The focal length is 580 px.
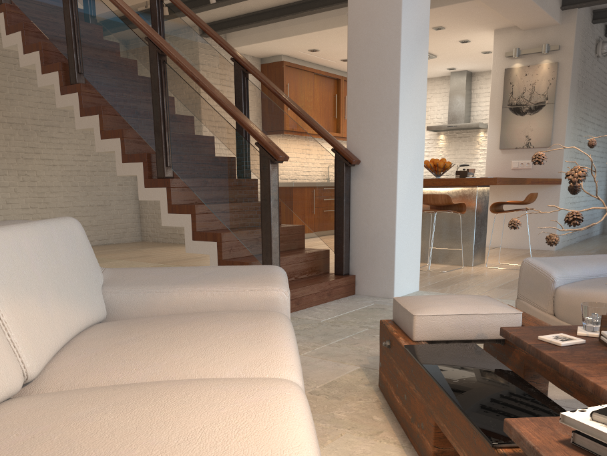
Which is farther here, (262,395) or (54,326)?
(54,326)

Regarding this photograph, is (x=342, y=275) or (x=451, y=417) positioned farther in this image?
(x=342, y=275)

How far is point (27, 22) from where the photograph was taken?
5651 millimetres

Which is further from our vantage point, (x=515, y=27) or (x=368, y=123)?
(x=515, y=27)

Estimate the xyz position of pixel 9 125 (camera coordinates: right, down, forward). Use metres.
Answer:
(-3.89, -1.33, 8.01)

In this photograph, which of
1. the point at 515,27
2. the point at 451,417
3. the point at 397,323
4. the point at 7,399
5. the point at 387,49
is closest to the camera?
the point at 7,399

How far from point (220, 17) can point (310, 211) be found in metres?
4.49

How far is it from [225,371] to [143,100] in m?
3.56

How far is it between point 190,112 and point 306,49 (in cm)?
521

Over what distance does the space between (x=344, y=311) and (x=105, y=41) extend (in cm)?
280

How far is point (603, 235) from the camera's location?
9.96 meters

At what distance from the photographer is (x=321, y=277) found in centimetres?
455

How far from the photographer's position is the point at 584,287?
2.48 meters

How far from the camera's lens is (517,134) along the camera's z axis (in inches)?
315

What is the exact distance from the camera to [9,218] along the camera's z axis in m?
7.97

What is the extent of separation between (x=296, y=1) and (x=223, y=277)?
6085 mm

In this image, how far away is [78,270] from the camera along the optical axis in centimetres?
198

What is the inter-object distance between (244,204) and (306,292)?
74cm

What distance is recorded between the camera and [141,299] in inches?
84.6

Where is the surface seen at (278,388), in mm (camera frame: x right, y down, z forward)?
(-55, 343, 1214)

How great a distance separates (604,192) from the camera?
1016 centimetres

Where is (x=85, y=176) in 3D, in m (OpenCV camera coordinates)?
(-3.25, -0.75, 8.93)

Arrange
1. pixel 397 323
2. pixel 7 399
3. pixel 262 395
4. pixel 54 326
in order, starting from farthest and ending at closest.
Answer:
pixel 397 323 > pixel 54 326 > pixel 7 399 > pixel 262 395
